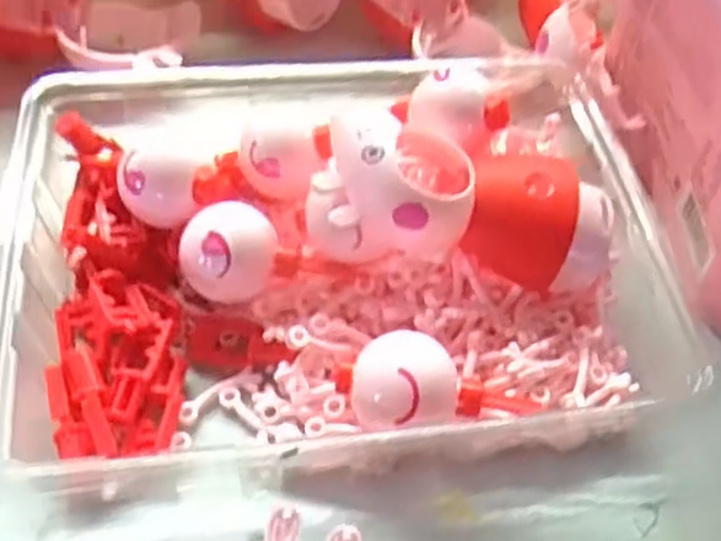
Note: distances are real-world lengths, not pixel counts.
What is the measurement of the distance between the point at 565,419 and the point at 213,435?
11.8 centimetres

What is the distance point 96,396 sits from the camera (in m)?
0.274

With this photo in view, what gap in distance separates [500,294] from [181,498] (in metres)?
0.129

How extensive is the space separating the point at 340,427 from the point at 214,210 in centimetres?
8.5

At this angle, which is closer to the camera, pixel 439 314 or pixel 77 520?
pixel 77 520

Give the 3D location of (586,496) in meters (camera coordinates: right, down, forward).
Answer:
(0.076, 0.076, 0.282)

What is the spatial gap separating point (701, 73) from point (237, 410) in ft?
0.686

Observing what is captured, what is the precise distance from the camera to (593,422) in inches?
11.08

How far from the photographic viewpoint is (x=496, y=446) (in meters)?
0.278

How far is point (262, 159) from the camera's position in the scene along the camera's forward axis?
31.4 cm

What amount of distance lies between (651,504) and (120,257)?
20.2 centimetres

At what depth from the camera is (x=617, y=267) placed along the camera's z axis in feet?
1.006

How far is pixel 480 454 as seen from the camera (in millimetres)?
279

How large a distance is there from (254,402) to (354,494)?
4.7 cm

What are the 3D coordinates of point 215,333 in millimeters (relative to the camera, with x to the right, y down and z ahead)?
(-51, 22, 305)

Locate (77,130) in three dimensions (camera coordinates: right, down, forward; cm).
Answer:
(-10.7, -5.3, 32.7)

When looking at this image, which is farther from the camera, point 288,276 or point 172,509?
point 288,276

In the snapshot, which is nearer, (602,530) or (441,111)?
(602,530)

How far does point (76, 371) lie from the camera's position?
27.8 cm

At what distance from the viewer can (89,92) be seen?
1.083ft

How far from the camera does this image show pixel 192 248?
293mm
